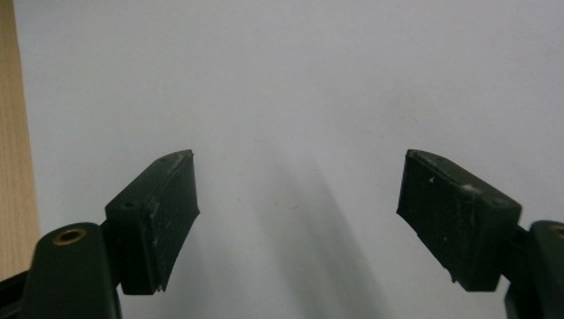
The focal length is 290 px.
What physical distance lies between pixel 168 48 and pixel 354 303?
0.623ft

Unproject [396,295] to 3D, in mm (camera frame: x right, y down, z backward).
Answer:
(52, 62, -132)

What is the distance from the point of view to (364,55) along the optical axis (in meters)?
0.193

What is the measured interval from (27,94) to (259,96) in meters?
0.145

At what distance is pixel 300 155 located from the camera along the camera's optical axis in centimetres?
16.1

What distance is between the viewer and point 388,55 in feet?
0.634

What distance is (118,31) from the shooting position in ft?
0.669

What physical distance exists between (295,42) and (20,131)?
184 mm

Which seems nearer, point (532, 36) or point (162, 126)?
point (162, 126)

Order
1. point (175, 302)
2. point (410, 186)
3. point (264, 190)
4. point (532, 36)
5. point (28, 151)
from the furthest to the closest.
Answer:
point (532, 36) > point (28, 151) > point (264, 190) > point (175, 302) > point (410, 186)

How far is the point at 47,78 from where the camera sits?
18.5 cm

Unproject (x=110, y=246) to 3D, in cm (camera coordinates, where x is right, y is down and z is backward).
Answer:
(-3.9, 2.0, -6.6)

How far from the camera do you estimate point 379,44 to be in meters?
0.198

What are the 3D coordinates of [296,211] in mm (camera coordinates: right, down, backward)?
(7, 26, -148)

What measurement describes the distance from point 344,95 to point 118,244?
0.488ft

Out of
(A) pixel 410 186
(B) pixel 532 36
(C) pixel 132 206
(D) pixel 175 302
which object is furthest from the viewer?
(B) pixel 532 36

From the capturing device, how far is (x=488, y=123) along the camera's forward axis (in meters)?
0.171

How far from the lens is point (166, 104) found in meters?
0.176

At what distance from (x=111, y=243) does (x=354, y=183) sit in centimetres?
11.8

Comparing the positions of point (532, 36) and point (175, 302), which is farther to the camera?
point (532, 36)

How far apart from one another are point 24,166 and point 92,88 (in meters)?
0.059

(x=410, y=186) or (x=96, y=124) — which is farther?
(x=96, y=124)

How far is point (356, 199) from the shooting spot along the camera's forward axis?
15.1 cm
